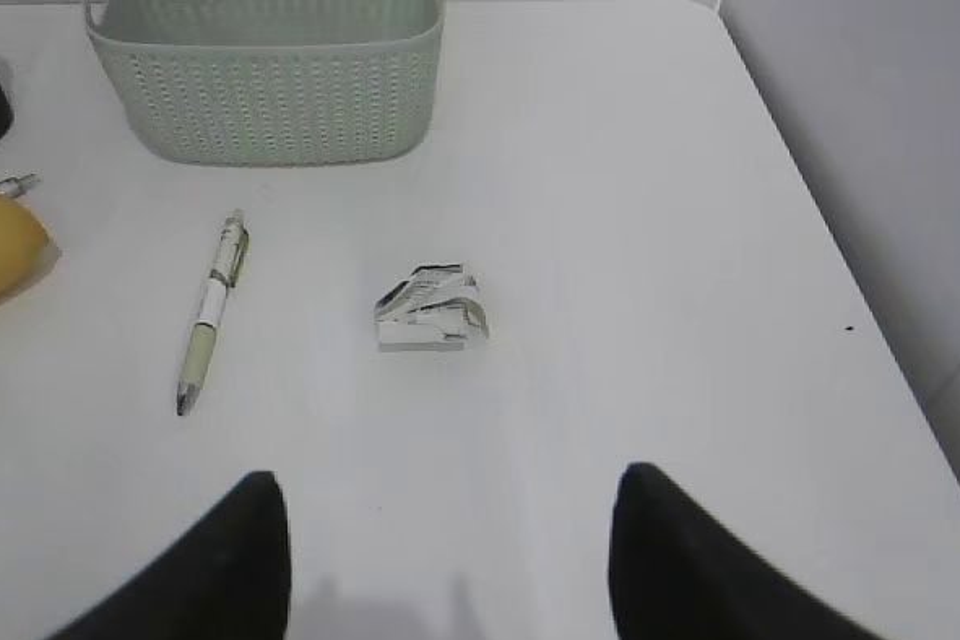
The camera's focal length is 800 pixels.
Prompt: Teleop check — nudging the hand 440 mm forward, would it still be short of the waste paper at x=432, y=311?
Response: No.

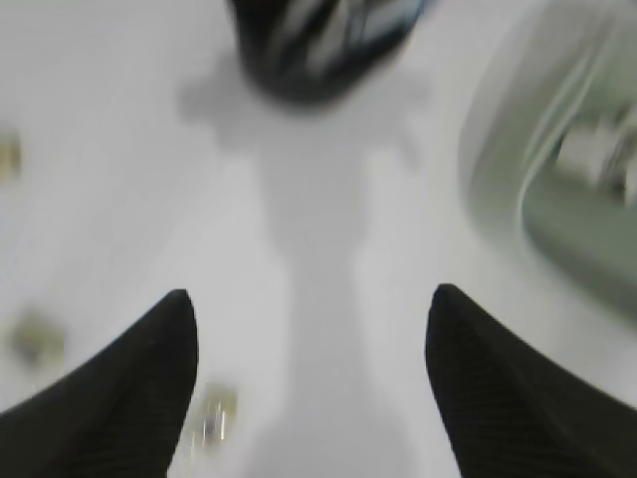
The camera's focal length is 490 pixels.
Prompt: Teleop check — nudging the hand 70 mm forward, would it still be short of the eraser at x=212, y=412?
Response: Yes.

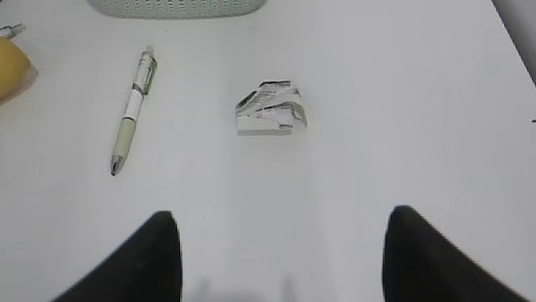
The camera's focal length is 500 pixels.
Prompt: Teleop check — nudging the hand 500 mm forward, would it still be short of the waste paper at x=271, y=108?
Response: No.

